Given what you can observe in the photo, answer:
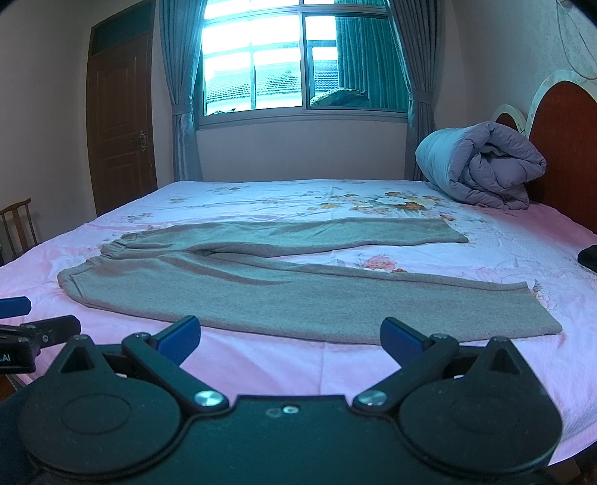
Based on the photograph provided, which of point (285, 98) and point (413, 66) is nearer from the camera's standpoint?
point (413, 66)

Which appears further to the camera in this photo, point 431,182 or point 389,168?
point 389,168

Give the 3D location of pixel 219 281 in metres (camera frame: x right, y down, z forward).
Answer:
(-0.122, 0.039, 0.438)

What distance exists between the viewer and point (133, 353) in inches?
2.94

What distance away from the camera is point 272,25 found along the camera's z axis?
1588 millimetres

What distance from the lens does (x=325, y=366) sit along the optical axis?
26.8cm

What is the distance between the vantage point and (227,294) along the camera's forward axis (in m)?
0.400

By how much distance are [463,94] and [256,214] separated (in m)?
1.903

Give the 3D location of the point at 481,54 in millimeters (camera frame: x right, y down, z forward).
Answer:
(1233, -1336, 1138)

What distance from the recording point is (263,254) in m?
0.524

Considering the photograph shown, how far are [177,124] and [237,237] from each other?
158.0 cm

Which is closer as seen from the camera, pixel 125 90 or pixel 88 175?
pixel 125 90

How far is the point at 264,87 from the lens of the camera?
5.983ft

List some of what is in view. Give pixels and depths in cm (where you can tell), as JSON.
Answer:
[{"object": "rolled lilac duvet", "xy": [481, 164], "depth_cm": 83.4}, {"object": "wooden chair", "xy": [17, 224]}]

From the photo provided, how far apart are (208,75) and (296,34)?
774mm

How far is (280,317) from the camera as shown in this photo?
34.5cm

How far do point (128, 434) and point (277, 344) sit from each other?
269 millimetres

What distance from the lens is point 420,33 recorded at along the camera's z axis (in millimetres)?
1329
